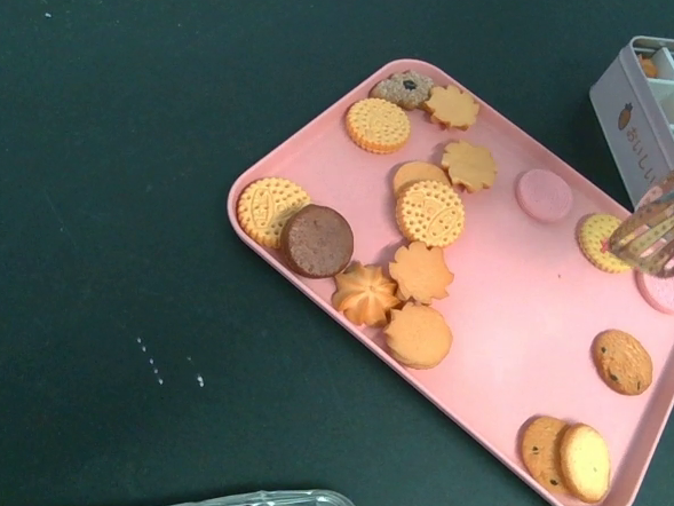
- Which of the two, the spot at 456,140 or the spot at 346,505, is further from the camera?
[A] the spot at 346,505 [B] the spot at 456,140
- B
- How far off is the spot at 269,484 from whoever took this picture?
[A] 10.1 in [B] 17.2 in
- A
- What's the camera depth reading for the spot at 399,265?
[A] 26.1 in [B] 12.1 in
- B
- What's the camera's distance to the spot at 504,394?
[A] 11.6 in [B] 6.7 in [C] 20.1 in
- A
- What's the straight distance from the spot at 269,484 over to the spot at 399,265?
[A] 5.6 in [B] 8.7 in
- A
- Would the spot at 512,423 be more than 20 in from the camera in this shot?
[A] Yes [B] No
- B
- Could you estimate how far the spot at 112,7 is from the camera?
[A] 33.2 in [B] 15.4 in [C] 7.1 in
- B
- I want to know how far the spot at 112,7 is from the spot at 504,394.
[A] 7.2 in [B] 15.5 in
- B
